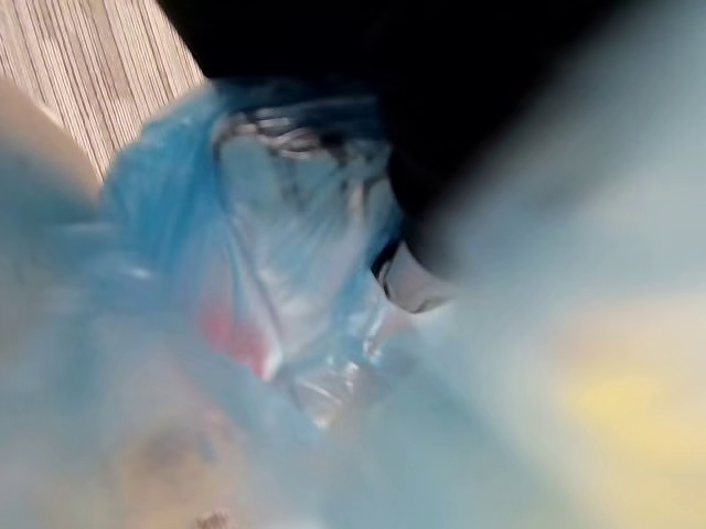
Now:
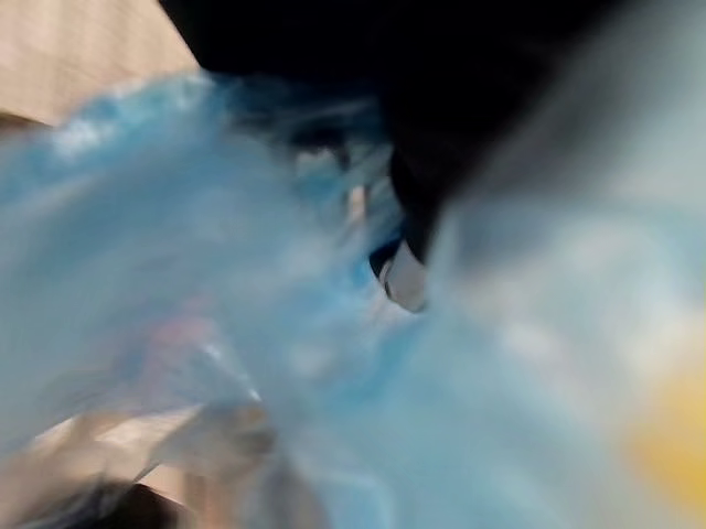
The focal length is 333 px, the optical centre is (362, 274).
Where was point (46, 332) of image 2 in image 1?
out of view
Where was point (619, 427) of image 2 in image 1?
out of view
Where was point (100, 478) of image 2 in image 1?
out of view
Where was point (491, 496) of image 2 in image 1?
out of view
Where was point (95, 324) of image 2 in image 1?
out of view
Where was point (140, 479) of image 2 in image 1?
out of view
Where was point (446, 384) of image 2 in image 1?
out of view
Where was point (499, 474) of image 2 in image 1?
out of view
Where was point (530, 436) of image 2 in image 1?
out of view
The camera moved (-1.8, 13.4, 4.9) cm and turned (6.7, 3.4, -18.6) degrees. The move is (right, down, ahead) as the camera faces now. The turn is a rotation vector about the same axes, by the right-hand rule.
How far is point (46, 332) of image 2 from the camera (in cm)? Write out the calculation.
Same point in image 1: out of view, so can't triangulate
Depth by eye ≈ 9.3 cm
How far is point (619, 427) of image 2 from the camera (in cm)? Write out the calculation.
Same point in image 1: out of view, so can't triangulate
Depth by eye ≈ 8.6 cm
